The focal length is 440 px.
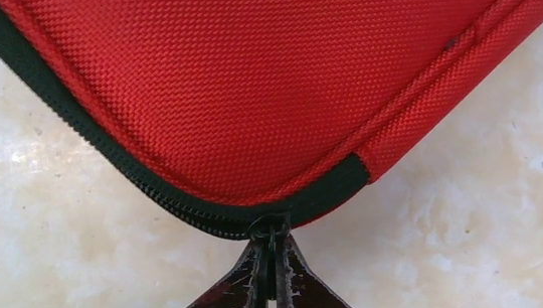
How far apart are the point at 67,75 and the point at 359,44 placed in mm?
76

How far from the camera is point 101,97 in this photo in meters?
0.111

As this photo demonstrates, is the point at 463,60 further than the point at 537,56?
No

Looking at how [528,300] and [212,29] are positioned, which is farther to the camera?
[528,300]

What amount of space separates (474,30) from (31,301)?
206mm

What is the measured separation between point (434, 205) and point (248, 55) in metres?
0.156

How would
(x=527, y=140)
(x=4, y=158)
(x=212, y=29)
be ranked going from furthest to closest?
(x=527, y=140)
(x=4, y=158)
(x=212, y=29)

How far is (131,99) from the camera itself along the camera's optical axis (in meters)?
0.111

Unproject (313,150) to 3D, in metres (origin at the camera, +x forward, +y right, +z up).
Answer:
(0.122, 0.012, 0.001)

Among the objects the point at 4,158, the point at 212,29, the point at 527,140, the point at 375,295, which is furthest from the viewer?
the point at 527,140

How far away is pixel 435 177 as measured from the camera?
9.02 inches

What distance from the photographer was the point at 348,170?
0.124m

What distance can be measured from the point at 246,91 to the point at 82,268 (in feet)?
0.433

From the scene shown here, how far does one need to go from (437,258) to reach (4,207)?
212 mm

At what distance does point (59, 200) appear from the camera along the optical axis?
0.196m

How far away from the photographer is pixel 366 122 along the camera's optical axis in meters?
0.125

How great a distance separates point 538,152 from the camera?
24.1cm

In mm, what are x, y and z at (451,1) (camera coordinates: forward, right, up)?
(129, 53, 45)

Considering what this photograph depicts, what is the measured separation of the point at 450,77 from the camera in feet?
0.424

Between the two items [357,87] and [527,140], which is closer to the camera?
[357,87]

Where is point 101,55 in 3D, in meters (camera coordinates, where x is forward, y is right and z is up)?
(0.109, -0.041, 0.024)

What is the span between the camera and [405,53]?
126 mm

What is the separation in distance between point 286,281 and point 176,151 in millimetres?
43
